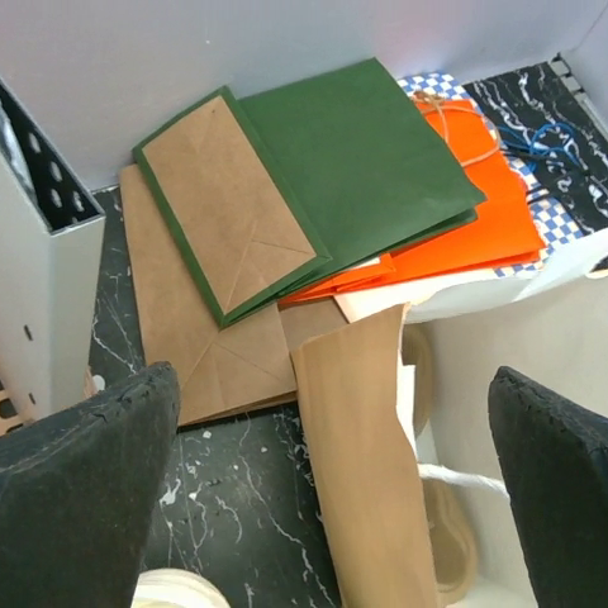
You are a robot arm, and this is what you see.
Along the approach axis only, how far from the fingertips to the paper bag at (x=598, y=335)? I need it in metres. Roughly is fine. about 0.08 m
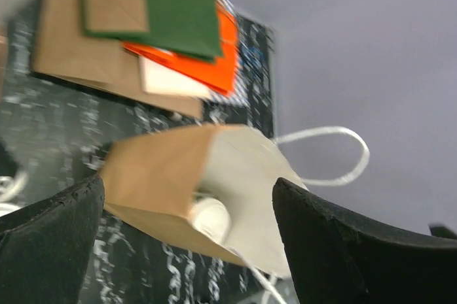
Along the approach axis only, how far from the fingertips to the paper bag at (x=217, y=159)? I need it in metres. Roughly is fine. about 0.17 m
